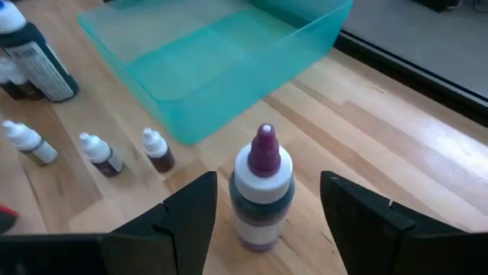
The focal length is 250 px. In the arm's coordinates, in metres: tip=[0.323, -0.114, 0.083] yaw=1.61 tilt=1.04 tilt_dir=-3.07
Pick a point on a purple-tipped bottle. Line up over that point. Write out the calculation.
Purple-tipped bottle: at (263, 191)
Going straight down, the gripper lands at: (272, 180)
Gap right in the image: about -0.004 m
Gap up in the image: about -0.005 m
Image right, in the arm's axes = (cos(yaw), sin(yaw)) = (cos(1.61), sin(1.61)) = (-0.039, 0.999)
Image up, in the arm's axes = (-sin(yaw), cos(yaw)) = (-0.999, -0.039)
Move = gap right * image right + gap up * image up = -0.004 * (-0.039, 0.999) + (-0.005) * (-0.999, -0.039) = (0.005, -0.004) m
New position = tip + move = (0.323, -0.114) + (0.005, -0.004) = (0.328, -0.118) m
Length of the move = sqrt(0.005^2 + (-0.004)^2) = 0.006 m
Lined up already (within 0.02 m)? 0.006 < 0.02, so yes
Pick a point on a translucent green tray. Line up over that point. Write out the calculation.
Translucent green tray: at (221, 61)
Going straight down, the gripper lands at: (272, 180)
Gap right in the image: about -0.051 m
Gap up in the image: about 0.223 m
Image right, in the arm's axes = (cos(yaw), sin(yaw)) = (cos(1.61), sin(1.61)) = (-0.039, 0.999)
Image up, in the arm's axes = (-sin(yaw), cos(yaw)) = (-0.999, -0.039)
Move = gap right * image right + gap up * image up = -0.051 * (-0.039, 0.999) + 0.223 * (-0.999, -0.039) = (-0.221, -0.060) m
New position = tip + move = (0.323, -0.114) + (-0.221, -0.060) = (0.102, -0.174) m
Length of the move = sqrt((-0.221)^2 + (-0.060)^2) = 0.229 m
Lined up already (within 0.02 m)? 0.229 >= 0.02, so no
